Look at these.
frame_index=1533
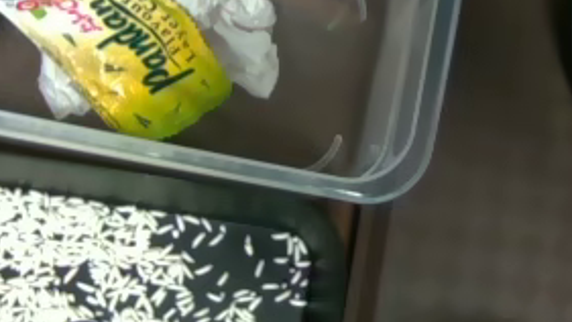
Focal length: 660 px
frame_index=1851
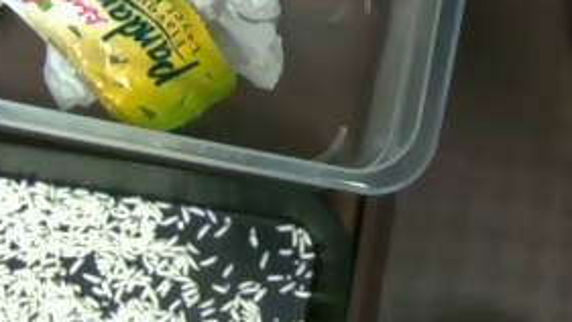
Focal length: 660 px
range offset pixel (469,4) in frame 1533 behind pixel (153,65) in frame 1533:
40 mm.
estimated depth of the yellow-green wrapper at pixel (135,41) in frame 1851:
258 mm.
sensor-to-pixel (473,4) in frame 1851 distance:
296 mm.
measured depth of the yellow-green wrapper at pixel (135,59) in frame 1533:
259 mm.
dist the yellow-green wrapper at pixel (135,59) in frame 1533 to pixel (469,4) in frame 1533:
149 mm.
